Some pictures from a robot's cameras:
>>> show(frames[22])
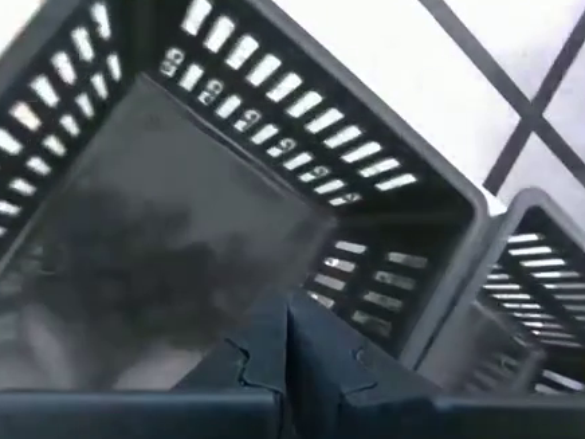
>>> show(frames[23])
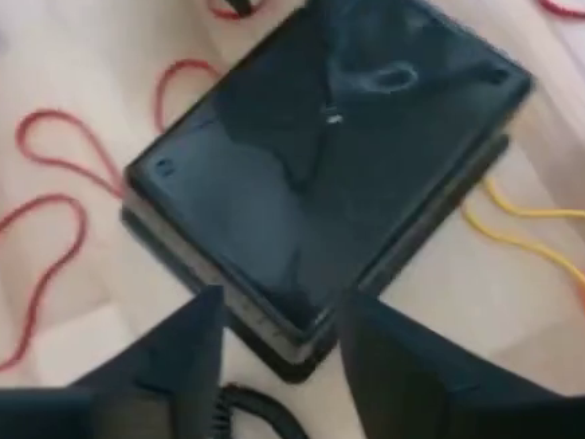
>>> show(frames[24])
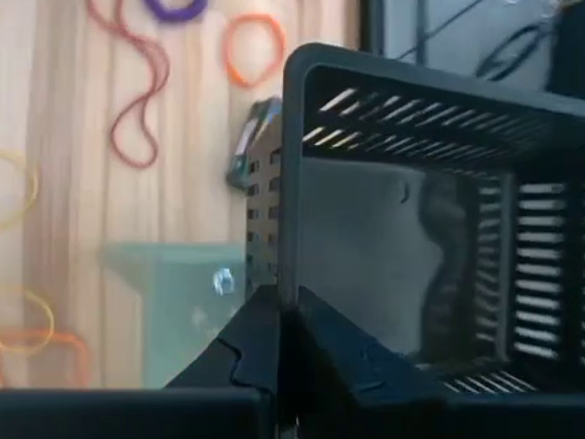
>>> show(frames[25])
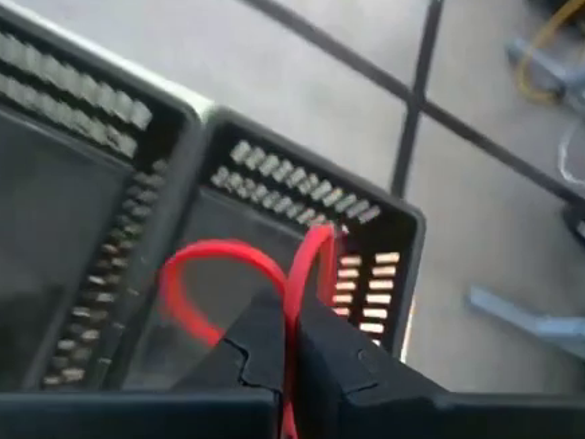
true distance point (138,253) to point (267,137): 0.07 m
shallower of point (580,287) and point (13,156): Point (13,156)
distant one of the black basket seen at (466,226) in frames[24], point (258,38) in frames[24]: Point (258,38) in frames[24]
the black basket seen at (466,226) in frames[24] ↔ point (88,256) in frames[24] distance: 0.23 m
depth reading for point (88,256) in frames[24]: 0.28 m
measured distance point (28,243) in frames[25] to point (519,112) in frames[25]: 2.22 m
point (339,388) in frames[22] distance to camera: 0.06 m
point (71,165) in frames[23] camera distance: 0.20 m
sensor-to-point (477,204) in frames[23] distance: 0.21 m
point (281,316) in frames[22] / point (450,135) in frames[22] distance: 1.49 m
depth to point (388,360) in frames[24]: 0.07 m
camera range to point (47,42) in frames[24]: 0.27 m
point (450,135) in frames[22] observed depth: 1.46 m
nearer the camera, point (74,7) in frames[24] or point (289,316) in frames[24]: Point (289,316) in frames[24]
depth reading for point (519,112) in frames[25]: 2.03 m
